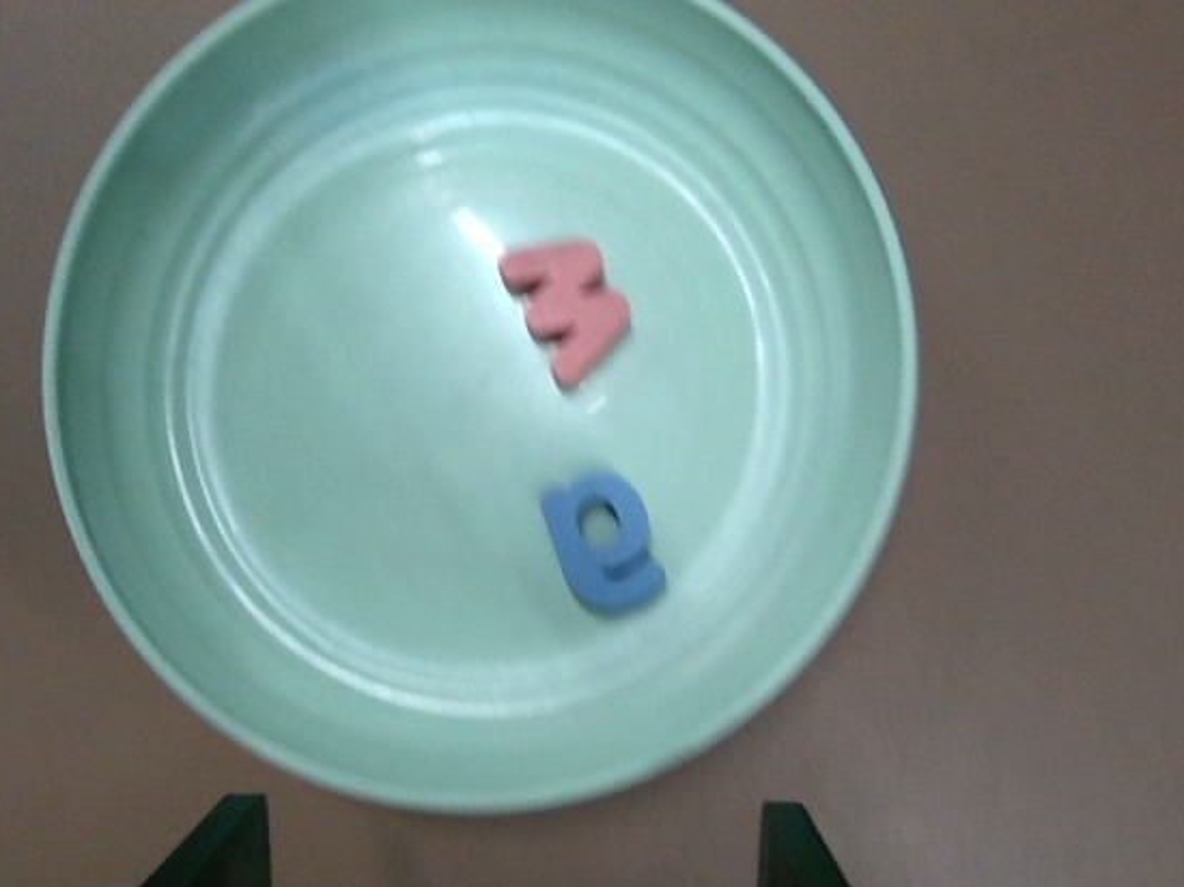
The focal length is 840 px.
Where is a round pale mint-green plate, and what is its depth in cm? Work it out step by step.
Position in the image: (311, 425)
Endpoints: (46, 405), (911, 405)
Span in the image = 911 - 46 = 865 px
Actual span ~ 19.7 cm
Distance from the camera = focal length * actual span / span in the image = 840 * 19.7 / 865 = 19.1 cm
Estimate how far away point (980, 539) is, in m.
0.21
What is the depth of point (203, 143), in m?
0.20
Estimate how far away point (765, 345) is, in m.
0.20
